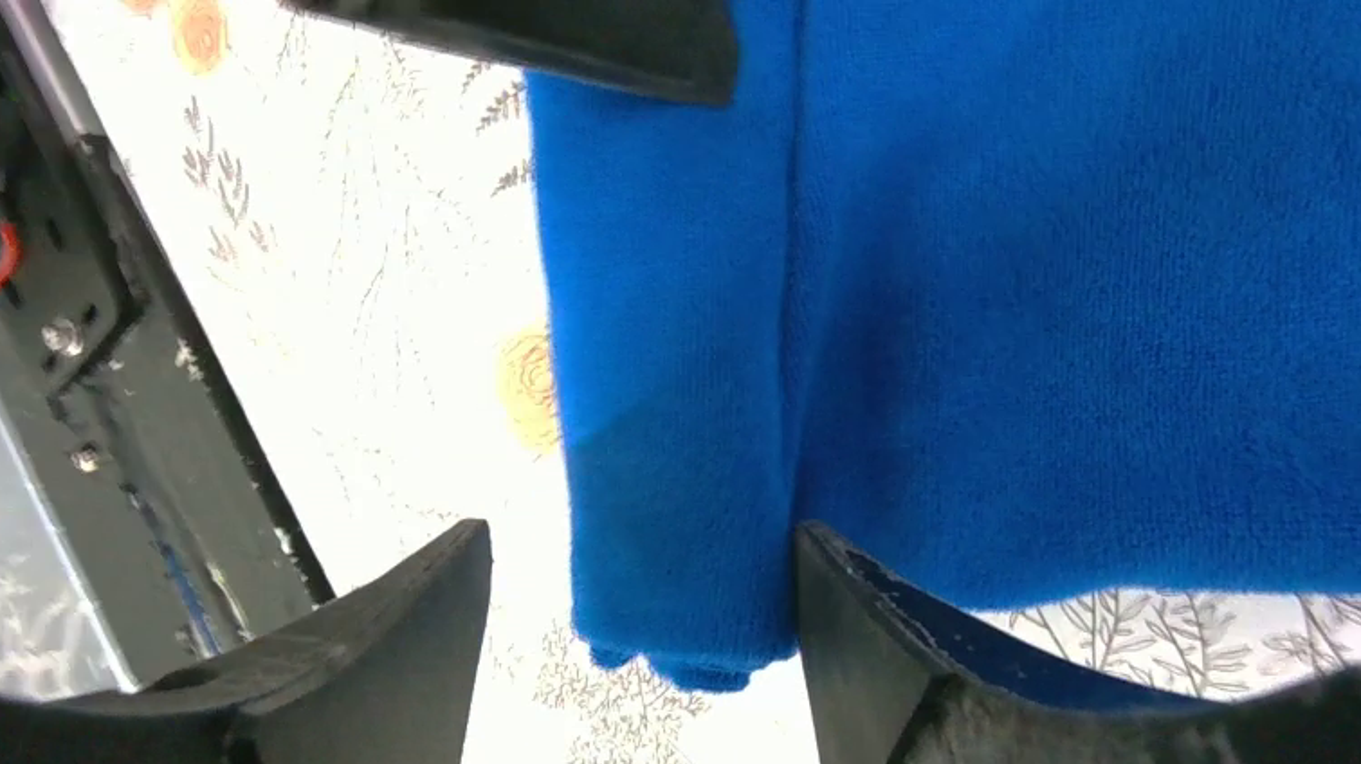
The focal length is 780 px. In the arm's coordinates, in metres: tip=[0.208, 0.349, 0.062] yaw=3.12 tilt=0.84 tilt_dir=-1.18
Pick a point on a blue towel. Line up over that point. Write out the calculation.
Blue towel: at (977, 289)
Going straight down, the gripper lands at: (662, 520)
Gap right in the picture ≈ 0.057 m
Gap up in the picture ≈ 0.047 m
Picture right, in the arm's axes = (cos(yaw), sin(yaw)) = (cos(3.12), sin(3.12)) = (-1.000, 0.022)
Picture up, in the arm's axes = (-sin(yaw), cos(yaw)) = (-0.022, -1.000)
Move = gap right × picture right + gap up × picture up = 0.057 × (-1.000, 0.022) + 0.047 × (-0.022, -1.000) = (-0.058, -0.046) m
Goal = tip + move = (0.208, 0.349) + (-0.058, -0.046) = (0.150, 0.303) m
Length of the move = √((-0.058)² + (-0.046)²) = 0.074 m
Lined up before moving (within 0.02 m)? 0.074 ≥ 0.02, so no
